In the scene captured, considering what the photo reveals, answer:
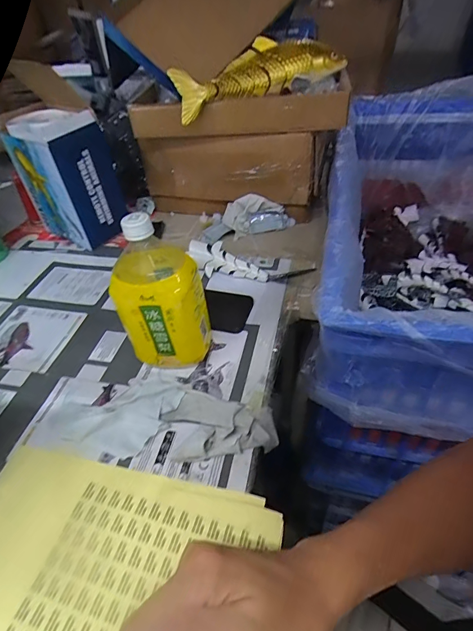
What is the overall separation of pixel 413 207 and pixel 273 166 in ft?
2.014

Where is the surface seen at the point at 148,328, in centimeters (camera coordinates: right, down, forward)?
(-10.3, 1.5, 43.3)

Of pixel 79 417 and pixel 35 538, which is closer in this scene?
pixel 35 538

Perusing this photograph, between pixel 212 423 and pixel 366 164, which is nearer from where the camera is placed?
pixel 212 423

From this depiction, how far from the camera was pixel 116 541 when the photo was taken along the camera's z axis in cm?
34.1

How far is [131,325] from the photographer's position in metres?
0.437

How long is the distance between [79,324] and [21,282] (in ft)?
0.595

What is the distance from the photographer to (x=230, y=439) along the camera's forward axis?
398mm

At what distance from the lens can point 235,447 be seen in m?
0.396

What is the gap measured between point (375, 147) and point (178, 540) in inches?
40.73

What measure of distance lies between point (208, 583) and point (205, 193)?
2.267ft

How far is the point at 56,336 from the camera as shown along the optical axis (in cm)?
55.7

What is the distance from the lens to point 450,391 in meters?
0.440

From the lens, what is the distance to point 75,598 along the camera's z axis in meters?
0.314

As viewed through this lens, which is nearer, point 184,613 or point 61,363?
point 184,613

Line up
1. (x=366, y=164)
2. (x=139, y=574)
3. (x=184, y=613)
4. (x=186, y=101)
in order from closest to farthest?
1. (x=184, y=613)
2. (x=139, y=574)
3. (x=186, y=101)
4. (x=366, y=164)

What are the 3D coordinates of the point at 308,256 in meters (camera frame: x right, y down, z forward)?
(0.131, -0.107, 0.670)

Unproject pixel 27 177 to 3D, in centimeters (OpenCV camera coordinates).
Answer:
(-38.8, -25.6, 68.8)

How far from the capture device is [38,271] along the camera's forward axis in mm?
687

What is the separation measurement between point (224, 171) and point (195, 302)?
14.83 inches

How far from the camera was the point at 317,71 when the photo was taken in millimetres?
630

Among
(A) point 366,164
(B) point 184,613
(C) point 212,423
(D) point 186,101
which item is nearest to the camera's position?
(B) point 184,613

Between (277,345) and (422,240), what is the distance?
2.653ft
